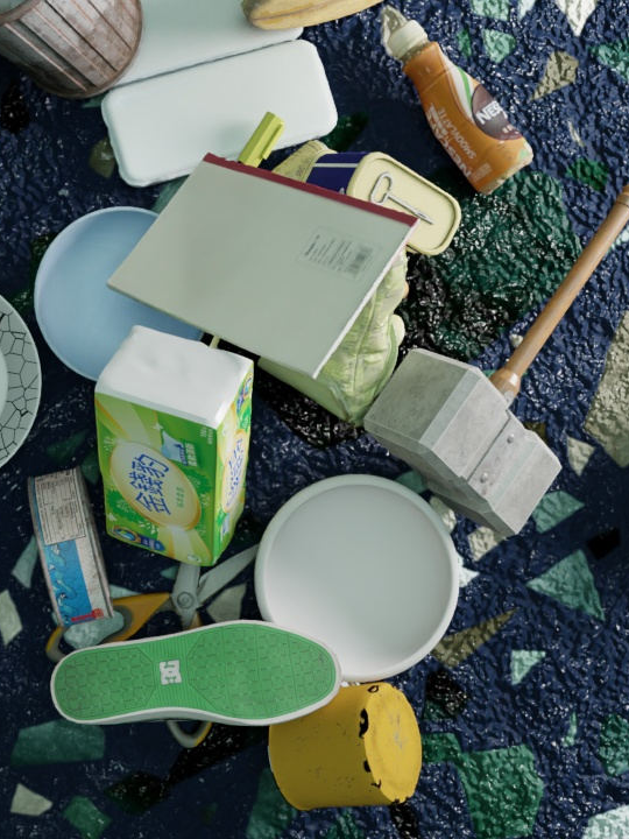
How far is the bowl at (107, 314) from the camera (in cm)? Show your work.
Edges: (68, 224), (116, 352)
Actual span ≈ 11.8 cm
Apparent span = √((116 - 68)² + (352 - 224)²) = 137 px
Focal length ≈ 1070 px
Distance from the camera = focal length · actual span / apparent span = 1070 · 11.8 / 137 = 92.2 cm
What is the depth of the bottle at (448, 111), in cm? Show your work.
Edges: (383, 7), (510, 176)
Actual span ≈ 19.1 cm
Apparent span = √((510 - 383)² + (176 - 7)²) = 211 px
Distance from the camera = focal length · actual span / apparent span = 1070 · 19.1 / 211 = 96.9 cm
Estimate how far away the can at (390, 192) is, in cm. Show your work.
Edges: (322, 154), (452, 239)
Actual span ≈ 13.4 cm
Apparent span = √((452 - 322)² + (239 - 154)²) = 155 px
Distance from the camera = focal length · actual span / apparent span = 1070 · 13.4 / 155 = 92.5 cm
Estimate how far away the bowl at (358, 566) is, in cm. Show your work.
Edges: (357, 474), (357, 684)
Actual span ≈ 18.4 cm
Apparent span = 684 - 474 = 210 px
Distance from the camera = focal length · actual span / apparent span = 1070 · 18.4 / 210 = 93.8 cm
